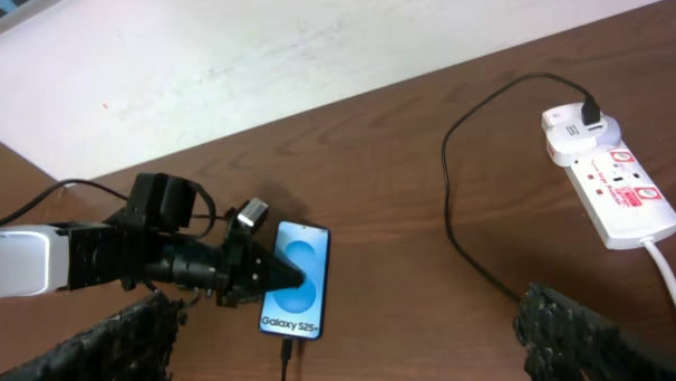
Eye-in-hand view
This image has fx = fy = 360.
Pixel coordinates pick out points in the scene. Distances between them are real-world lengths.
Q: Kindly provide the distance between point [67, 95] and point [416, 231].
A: 30.0 inches
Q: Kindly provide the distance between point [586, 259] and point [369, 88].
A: 18.5 inches
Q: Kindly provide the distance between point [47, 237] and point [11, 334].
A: 22.7 inches
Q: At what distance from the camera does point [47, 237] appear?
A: 12.1 inches
